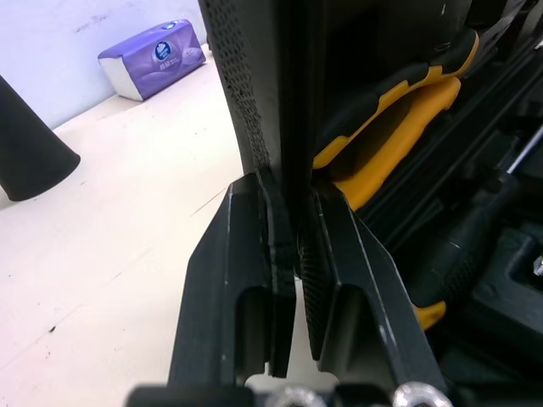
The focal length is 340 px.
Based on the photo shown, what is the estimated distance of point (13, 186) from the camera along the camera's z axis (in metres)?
0.367

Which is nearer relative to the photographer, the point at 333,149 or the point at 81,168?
the point at 333,149

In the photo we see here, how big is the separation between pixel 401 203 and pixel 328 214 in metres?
0.057

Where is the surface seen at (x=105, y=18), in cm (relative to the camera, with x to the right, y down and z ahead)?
(-25.3, -27.9, 49.7)

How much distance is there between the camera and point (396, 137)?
0.105 metres

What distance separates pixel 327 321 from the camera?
6.2 centimetres

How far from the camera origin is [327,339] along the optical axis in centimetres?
6.4

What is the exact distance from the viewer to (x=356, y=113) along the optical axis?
0.090m

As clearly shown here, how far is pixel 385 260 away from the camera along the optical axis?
2.50 inches

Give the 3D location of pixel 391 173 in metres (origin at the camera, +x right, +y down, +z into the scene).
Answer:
(0.040, -0.010, 0.111)

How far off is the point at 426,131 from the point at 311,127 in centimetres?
7.4

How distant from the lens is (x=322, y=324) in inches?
2.48

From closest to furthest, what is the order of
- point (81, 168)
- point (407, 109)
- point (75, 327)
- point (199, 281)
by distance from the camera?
1. point (199, 281)
2. point (407, 109)
3. point (75, 327)
4. point (81, 168)

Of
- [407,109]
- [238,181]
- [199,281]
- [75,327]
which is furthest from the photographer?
[75,327]

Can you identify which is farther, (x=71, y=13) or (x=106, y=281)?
(x=71, y=13)

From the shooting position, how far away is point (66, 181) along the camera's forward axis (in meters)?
0.423

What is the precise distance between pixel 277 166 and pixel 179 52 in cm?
54.5

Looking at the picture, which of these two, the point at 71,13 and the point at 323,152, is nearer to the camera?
the point at 323,152

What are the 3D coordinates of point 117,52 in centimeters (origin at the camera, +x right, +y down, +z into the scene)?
(-22.5, -21.7, 47.9)

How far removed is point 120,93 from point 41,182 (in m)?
0.221

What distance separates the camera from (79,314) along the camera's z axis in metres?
0.242

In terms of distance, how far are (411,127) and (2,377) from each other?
285 millimetres
